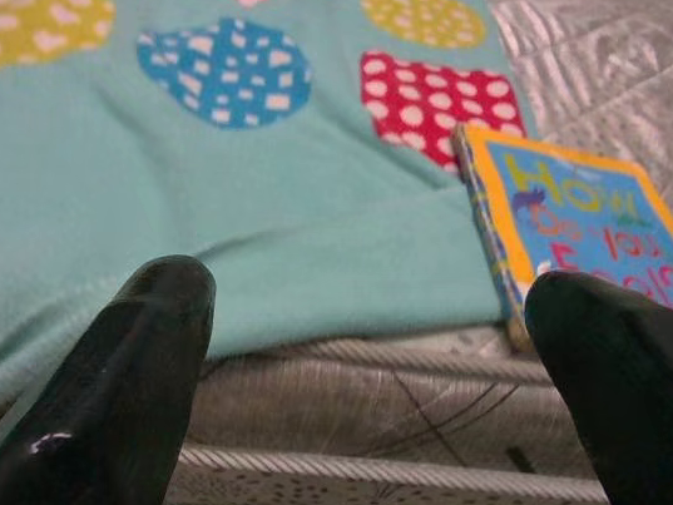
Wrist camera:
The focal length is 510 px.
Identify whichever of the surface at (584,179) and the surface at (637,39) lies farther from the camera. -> The surface at (637,39).
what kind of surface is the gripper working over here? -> a bed or mattress, partly covered by cloth
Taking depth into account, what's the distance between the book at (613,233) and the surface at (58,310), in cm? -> 33.3 cm.
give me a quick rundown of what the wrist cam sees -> Two dark gripper fingers reach in from the bottom corners. Past them is a teal cloth with colorful patterned shapes, lying on a shiny grey, corded-edge surface that looks like a mattress. A children's book with a yellow border and a blue cover sits at the right.
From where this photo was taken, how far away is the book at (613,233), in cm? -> 34.3 cm.
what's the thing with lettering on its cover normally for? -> It's a children's book, used for reading or looking through with kids.
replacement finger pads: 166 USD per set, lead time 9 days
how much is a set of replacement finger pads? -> 166 USD
